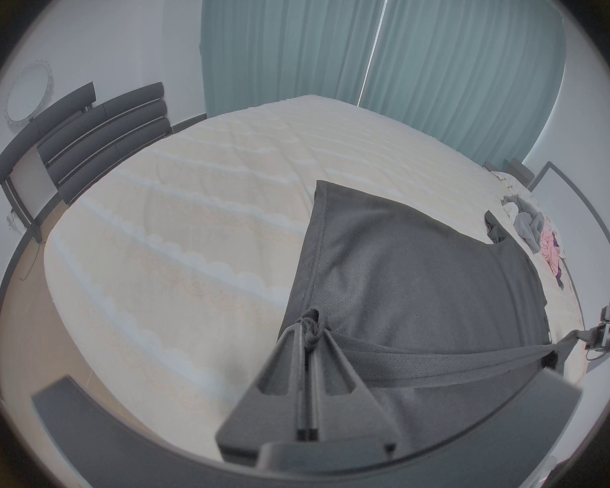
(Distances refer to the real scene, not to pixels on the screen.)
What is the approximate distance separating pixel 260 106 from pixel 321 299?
71.1cm

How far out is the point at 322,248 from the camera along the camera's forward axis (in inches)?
6.26

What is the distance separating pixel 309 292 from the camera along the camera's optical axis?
0.444 ft

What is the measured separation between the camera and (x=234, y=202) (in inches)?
7.46

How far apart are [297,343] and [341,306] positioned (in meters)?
0.067

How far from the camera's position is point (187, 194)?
0.189 meters

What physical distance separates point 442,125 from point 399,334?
174.2cm

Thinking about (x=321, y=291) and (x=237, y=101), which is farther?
(x=237, y=101)

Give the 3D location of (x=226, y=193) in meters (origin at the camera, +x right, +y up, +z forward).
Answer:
(-0.098, 0.062, 0.198)

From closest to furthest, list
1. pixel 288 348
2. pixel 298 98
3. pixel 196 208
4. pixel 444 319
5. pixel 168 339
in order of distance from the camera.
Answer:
pixel 288 348
pixel 168 339
pixel 444 319
pixel 196 208
pixel 298 98

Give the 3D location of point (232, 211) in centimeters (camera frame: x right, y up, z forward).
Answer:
(-8.1, 3.6, 18.1)

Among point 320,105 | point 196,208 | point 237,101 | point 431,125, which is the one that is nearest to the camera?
point 196,208

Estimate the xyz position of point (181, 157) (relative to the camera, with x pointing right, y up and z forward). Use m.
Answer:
(-0.217, 0.151, 0.242)

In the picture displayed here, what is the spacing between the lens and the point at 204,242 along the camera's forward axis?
0.152 metres

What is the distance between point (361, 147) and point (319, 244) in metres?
0.334

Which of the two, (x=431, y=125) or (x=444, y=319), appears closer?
(x=444, y=319)

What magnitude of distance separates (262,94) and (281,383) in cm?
203.0

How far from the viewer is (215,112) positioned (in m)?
1.597

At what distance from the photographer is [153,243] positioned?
140mm

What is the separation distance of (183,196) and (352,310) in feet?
0.760

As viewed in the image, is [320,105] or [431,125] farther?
[431,125]

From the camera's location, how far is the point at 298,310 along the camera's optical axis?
125 mm

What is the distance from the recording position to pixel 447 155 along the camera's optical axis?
0.629m
